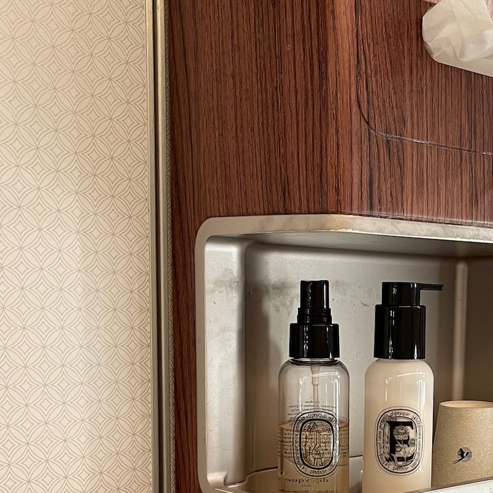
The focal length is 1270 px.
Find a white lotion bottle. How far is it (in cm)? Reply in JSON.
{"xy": [397, 395], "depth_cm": 80.7}
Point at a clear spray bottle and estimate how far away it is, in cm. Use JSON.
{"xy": [314, 405], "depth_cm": 78.9}
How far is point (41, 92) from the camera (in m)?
0.749
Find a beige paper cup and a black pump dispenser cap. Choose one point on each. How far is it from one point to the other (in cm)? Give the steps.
Beige paper cup: pixel (466, 442), depth: about 86.8 cm
Black pump dispenser cap: pixel (314, 325), depth: about 78.3 cm
Offset in the image plane: about 12.3 cm
Depth offset = 86.8 - 78.3 = 8.5 cm
Total distance = sqrt(offset in the image plane^2 + depth offset^2) = sqrt(12.3^2 + 8.5^2) = 15.0 cm
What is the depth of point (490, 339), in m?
0.951
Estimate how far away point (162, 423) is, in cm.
81.9
